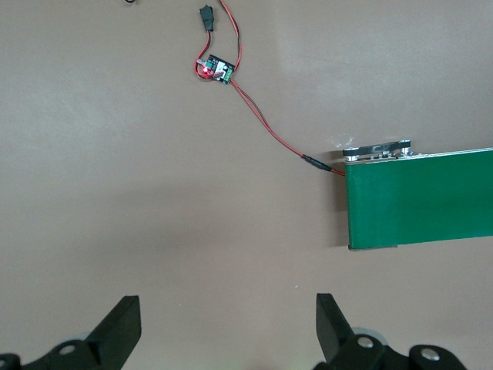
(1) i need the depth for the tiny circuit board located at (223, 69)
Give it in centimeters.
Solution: 52
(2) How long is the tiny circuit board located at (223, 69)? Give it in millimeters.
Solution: 50
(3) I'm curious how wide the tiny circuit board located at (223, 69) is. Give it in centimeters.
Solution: 4
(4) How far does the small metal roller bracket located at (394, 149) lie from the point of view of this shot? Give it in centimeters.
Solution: 51
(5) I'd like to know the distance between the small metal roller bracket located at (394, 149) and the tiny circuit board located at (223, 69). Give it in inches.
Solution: 13
